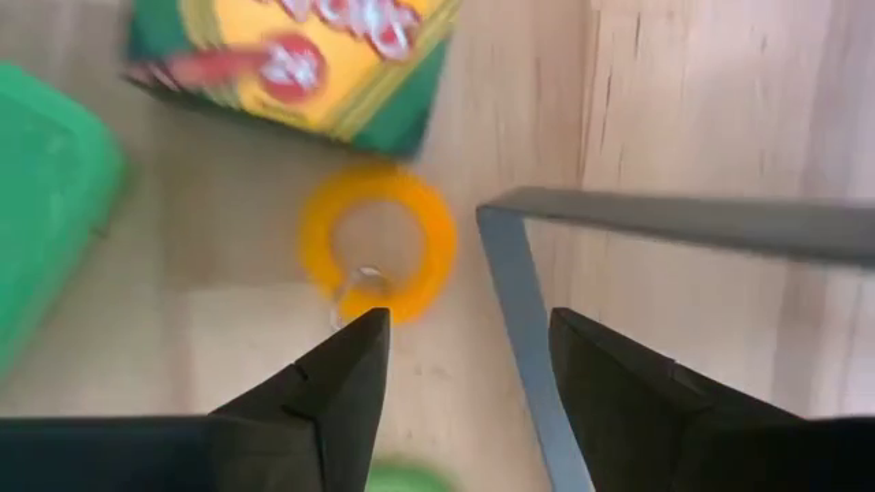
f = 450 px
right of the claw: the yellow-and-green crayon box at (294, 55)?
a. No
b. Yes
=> a. No
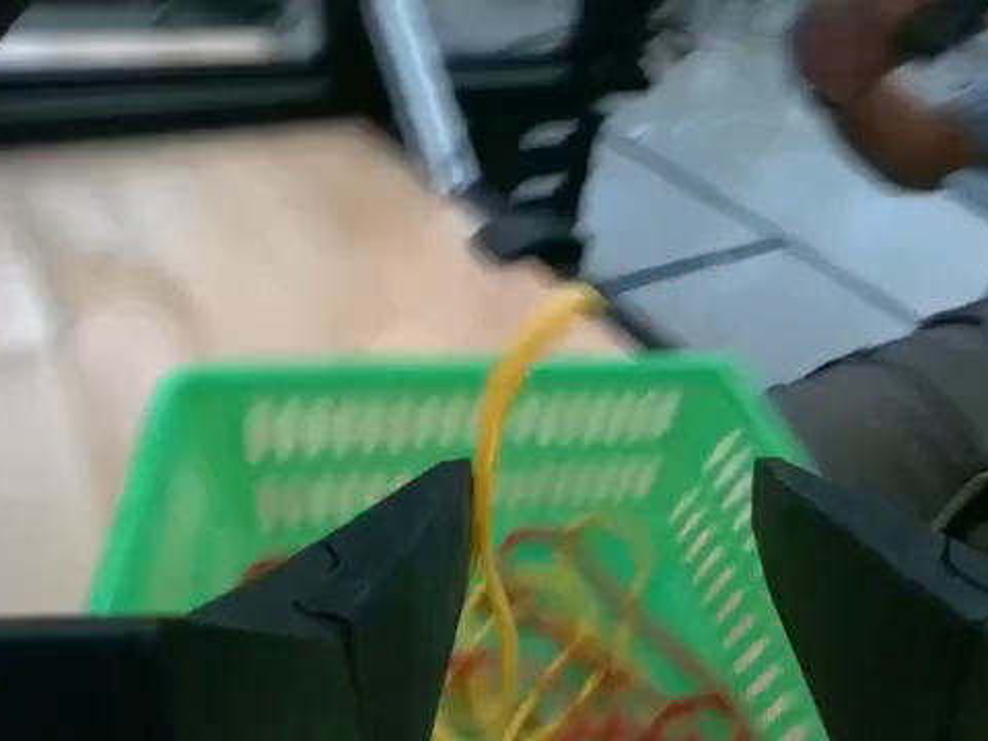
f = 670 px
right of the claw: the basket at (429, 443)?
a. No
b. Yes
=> a. No
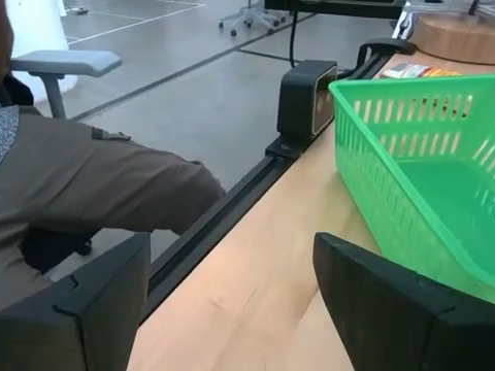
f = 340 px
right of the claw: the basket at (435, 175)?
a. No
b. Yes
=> b. Yes
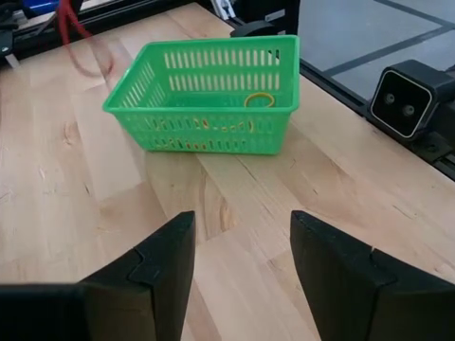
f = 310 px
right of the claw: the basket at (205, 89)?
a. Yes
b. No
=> b. No
